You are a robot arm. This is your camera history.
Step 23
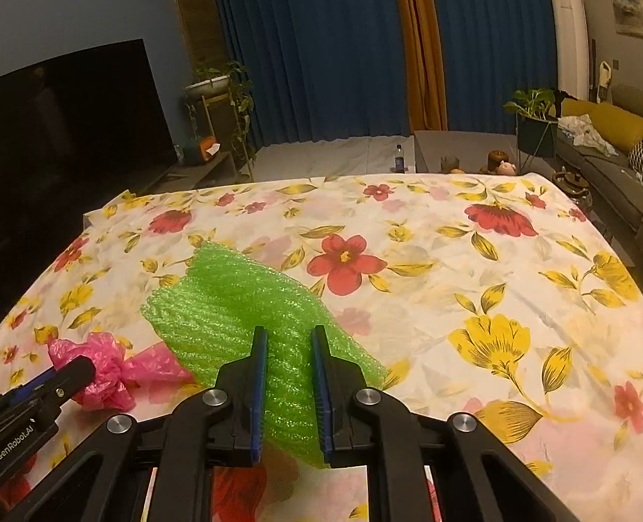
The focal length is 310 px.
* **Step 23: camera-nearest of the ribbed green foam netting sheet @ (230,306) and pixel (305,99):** ribbed green foam netting sheet @ (230,306)
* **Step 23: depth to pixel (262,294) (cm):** 13
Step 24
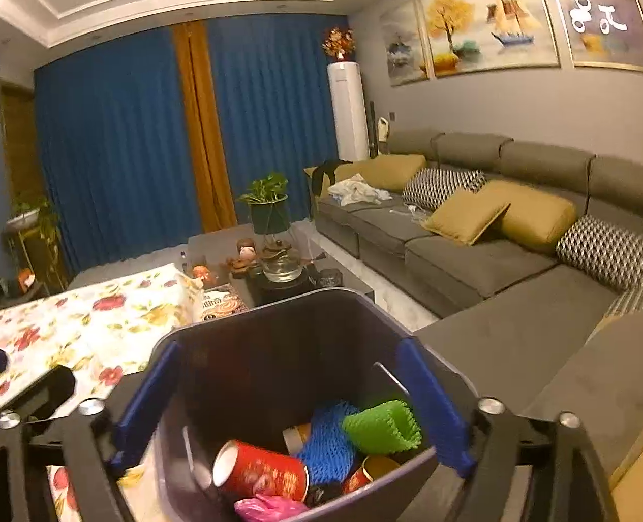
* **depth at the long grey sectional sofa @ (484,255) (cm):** 129
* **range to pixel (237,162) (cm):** 305
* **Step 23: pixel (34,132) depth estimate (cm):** 72
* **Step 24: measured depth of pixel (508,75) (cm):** 154
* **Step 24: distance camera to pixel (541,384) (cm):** 57
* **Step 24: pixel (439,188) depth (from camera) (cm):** 192
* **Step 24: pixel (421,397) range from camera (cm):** 9
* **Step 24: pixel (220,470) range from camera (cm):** 23
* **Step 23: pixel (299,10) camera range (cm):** 218
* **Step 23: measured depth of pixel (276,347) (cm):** 11
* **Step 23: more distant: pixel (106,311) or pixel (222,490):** pixel (106,311)
